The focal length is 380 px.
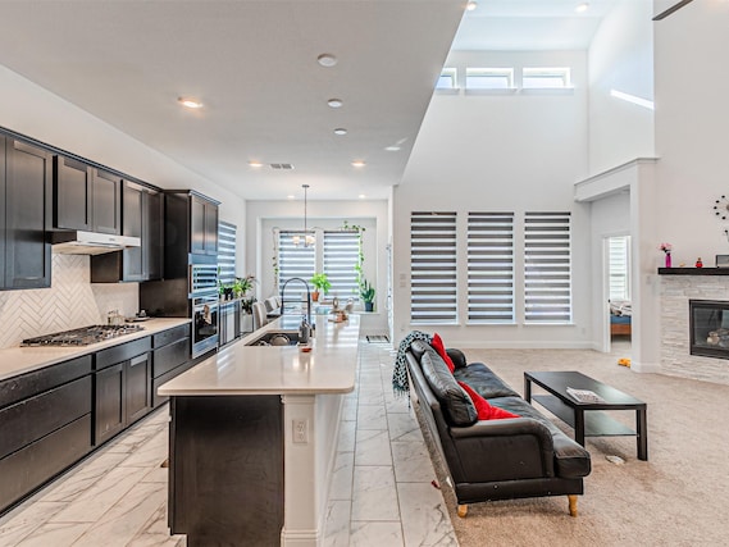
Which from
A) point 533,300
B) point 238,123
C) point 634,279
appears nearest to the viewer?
point 238,123

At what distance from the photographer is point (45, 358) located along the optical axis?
2590 millimetres

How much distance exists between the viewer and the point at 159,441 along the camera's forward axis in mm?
3371

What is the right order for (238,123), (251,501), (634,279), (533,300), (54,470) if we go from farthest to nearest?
(533,300) > (634,279) > (238,123) > (54,470) > (251,501)

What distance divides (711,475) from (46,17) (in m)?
5.36

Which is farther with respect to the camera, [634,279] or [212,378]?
[634,279]

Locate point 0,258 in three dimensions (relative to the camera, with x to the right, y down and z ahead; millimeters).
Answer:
(-2389, -101, 2521)

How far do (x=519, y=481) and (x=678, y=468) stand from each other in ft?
5.15

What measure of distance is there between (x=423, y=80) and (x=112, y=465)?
386cm

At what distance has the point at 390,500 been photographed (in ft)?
8.22

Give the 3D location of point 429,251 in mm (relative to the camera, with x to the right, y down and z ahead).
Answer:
(1232, -409, 7090)

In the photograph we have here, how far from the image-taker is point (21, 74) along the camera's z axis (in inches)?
115

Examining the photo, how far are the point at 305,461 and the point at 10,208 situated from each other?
102 inches

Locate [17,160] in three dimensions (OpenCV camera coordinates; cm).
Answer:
(-237, -77, 262)

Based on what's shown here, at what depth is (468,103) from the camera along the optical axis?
708 cm

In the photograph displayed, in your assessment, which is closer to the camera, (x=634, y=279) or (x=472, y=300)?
(x=634, y=279)

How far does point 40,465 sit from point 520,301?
6.83 metres

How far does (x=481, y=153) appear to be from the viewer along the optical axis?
278 inches

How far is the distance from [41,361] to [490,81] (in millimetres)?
7774

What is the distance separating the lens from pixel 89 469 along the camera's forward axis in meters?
2.90

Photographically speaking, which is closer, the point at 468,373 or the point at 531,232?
the point at 468,373

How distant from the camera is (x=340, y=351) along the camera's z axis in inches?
113

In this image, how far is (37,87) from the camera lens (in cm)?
310
